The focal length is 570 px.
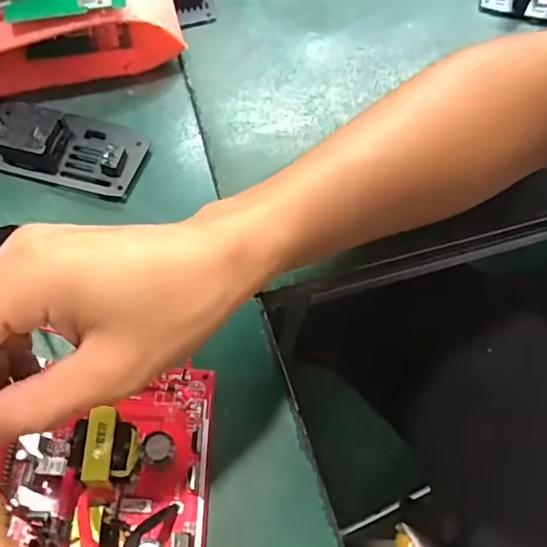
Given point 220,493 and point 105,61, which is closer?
point 220,493

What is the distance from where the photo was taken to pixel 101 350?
196 mm

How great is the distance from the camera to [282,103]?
0.406m

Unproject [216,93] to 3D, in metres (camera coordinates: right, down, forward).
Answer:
(-0.043, -0.132, 0.406)

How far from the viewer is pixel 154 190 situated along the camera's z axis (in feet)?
1.221

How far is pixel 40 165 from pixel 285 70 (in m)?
0.191

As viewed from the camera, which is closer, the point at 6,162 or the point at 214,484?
the point at 214,484

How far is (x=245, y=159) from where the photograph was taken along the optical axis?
379 mm

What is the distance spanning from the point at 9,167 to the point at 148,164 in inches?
3.62

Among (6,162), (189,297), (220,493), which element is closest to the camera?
(189,297)

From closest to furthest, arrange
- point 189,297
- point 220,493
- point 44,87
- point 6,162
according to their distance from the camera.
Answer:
point 189,297, point 220,493, point 6,162, point 44,87

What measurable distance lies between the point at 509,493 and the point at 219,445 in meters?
0.277

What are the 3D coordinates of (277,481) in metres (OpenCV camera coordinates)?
(0.001, 0.107, 0.302)

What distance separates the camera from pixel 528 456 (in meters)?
0.463

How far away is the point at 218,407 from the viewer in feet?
1.017

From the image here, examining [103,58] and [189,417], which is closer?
[189,417]

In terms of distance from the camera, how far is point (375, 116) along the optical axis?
30.1 cm

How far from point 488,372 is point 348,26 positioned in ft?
0.968

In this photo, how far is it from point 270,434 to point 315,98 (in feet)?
0.786

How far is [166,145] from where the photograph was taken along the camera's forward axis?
0.386m

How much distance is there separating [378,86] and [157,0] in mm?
172

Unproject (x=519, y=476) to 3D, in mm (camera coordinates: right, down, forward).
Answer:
(186, 155, 464)

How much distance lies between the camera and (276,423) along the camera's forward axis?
310mm
